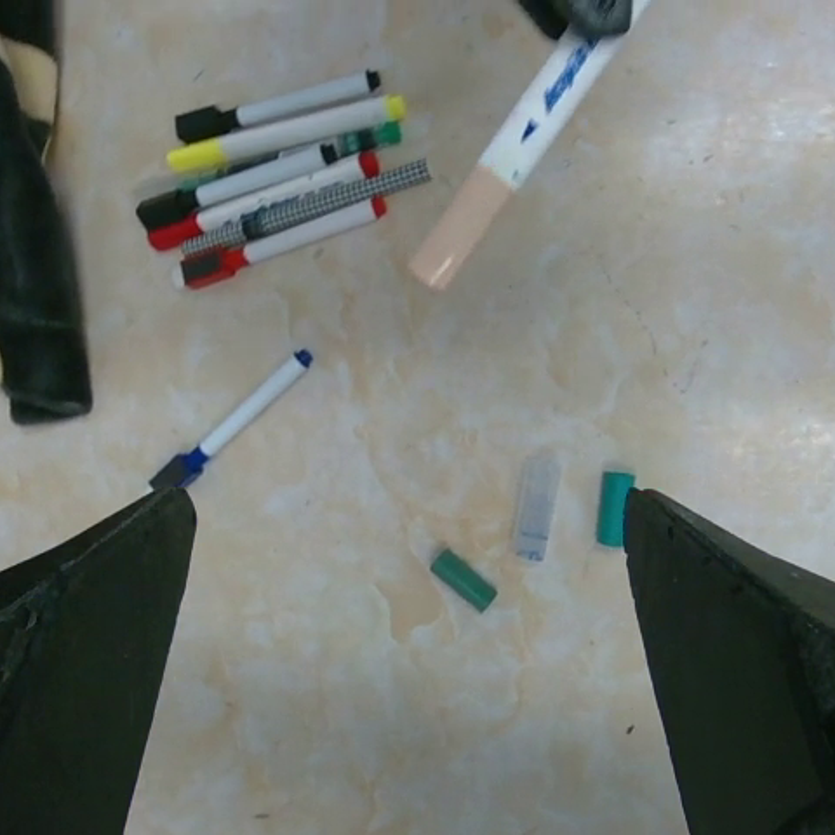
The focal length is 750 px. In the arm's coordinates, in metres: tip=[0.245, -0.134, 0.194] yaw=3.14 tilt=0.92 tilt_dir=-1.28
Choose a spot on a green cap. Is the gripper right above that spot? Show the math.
Green cap: pixel (451, 569)
Where the gripper would land: (555, 462)
Offset right in the image ≈ -0.044 m
Offset up in the image ≈ -0.048 m
Image right, in the arm's axes = (cos(yaw), sin(yaw)) = (cos(3.14), sin(3.14)) = (-1.000, 0.002)
Image up, in the arm's axes = (-sin(yaw), cos(yaw)) = (-0.002, -1.000)
Move = offset right × image right + offset up × image up = -0.044 × (-1.000, 0.002) + (-0.048) × (-0.002, -1.000) = (0.044, 0.048) m
Target = tip + move = (0.245, -0.134) + (0.044, 0.048) = (0.289, -0.086) m
Distance to move = √(0.044² + 0.048²) = 0.065 m
Lined up (within 0.02 m)? 0.065 ≥ 0.02, so no
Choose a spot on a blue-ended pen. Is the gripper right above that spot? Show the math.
Blue-ended pen: pixel (180, 470)
Where the gripper would land: (555, 462)
Offset right in the image ≈ -0.178 m
Offset up in the image ≈ -0.007 m
Image right, in the arm's axes = (cos(yaw), sin(yaw)) = (cos(3.14), sin(3.14)) = (-1.000, 0.002)
Image up, in the arm's axes = (-sin(yaw), cos(yaw)) = (-0.002, -1.000)
Move = offset right × image right + offset up × image up = -0.178 × (-1.000, 0.002) + (-0.007) × (-0.002, -1.000) = (0.178, 0.007) m
Target = tip + move = (0.245, -0.134) + (0.178, 0.007) = (0.423, -0.127) m
Distance to move = √(0.178² + 0.007²) = 0.178 m
Lined up (within 0.02 m)? 0.178 ≥ 0.02, so no
